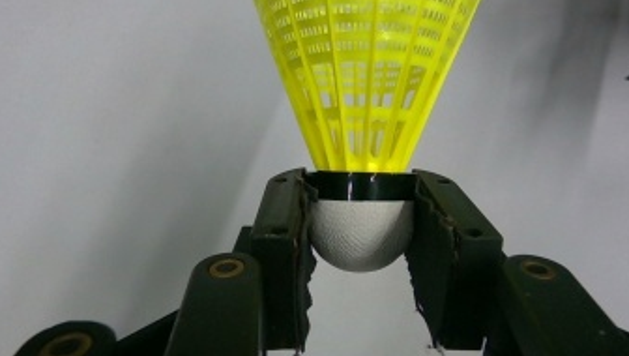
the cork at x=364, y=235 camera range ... 3.5 in.
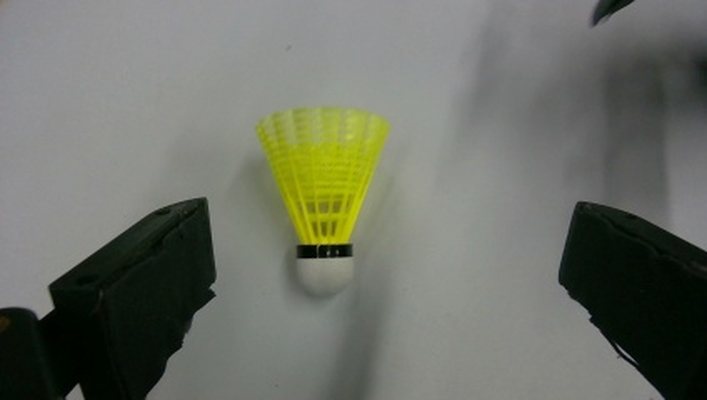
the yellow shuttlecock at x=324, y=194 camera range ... 6.0 in.
